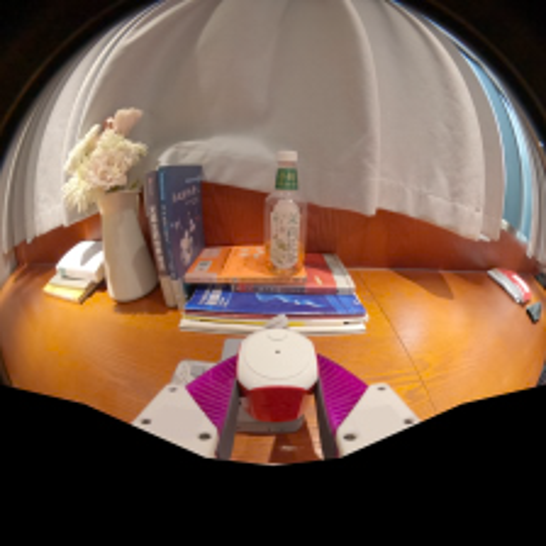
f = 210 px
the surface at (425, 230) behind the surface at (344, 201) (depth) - 13.5 cm
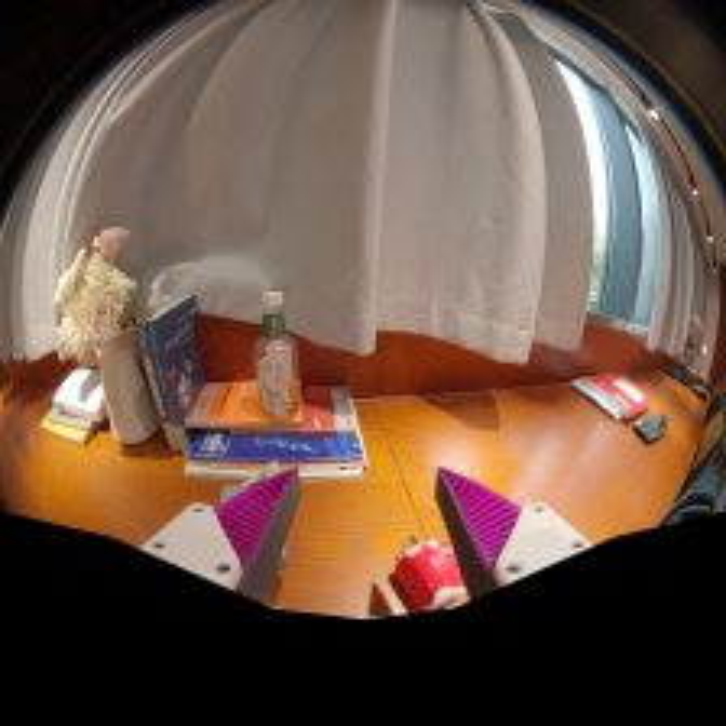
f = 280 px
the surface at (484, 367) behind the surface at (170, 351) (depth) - 28.6 cm
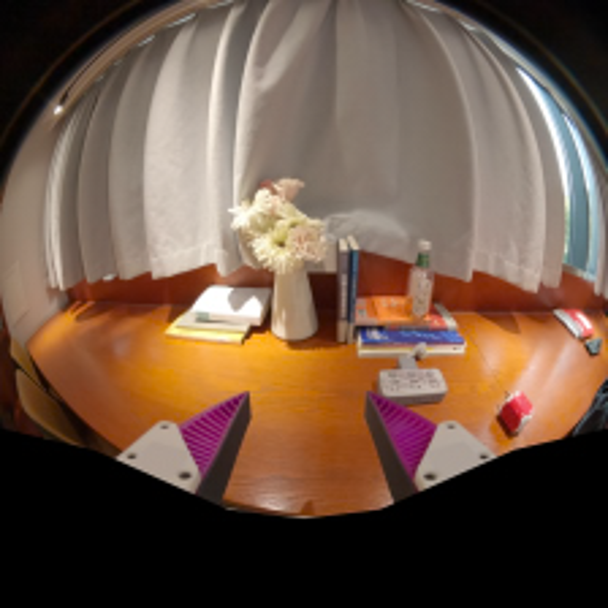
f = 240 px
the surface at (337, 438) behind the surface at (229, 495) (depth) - 10.1 cm
